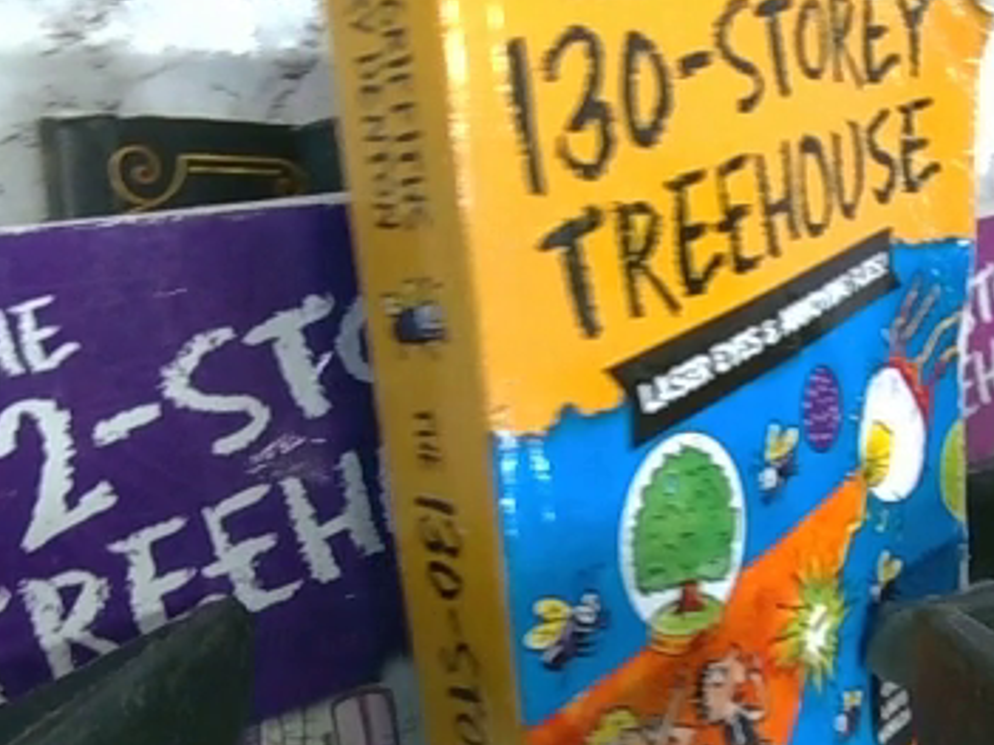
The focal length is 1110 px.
**Seen through the front of a slide of this image, which side holds the paperback near [658, 114], left or right?**
Right

**Which border of the image, right or left, is nearer to the paperback near [658, 114]?**
Right

